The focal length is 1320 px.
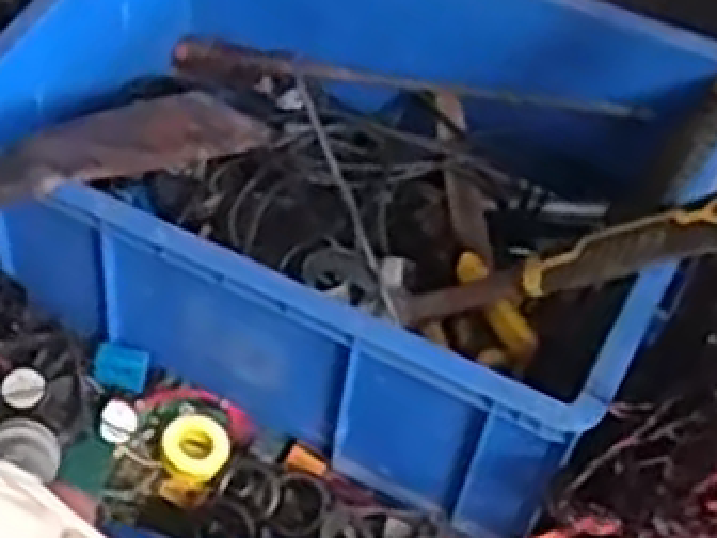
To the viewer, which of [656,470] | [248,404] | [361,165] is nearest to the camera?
[656,470]

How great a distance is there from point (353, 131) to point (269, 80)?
9.7 cm

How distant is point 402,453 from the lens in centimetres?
90.0

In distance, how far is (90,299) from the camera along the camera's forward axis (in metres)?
0.95

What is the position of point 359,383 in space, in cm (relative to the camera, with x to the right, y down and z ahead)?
(0.0, 7.5, 87.1)

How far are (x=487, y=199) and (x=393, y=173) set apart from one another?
0.07m

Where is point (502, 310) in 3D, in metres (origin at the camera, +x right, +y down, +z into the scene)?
(0.097, 0.029, 0.922)

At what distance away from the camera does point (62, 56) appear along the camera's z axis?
3.231ft

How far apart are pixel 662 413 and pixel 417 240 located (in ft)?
0.97

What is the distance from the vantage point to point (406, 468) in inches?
35.63

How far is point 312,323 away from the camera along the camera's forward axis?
0.81 m

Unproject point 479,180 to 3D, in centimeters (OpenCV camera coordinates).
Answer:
(9.0, -6.7, 103.7)

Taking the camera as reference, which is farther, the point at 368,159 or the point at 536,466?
the point at 368,159

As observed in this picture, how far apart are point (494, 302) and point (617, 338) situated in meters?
0.14

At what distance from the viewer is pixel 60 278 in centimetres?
94.4

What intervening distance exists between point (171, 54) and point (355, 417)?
40.6 cm

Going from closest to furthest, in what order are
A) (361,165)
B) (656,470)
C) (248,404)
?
(656,470), (248,404), (361,165)

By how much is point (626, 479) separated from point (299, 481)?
0.768ft

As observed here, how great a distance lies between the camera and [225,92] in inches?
44.02

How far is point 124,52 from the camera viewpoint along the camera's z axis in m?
1.07

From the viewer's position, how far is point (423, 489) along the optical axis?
0.91 meters

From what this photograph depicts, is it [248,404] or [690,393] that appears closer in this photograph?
[690,393]
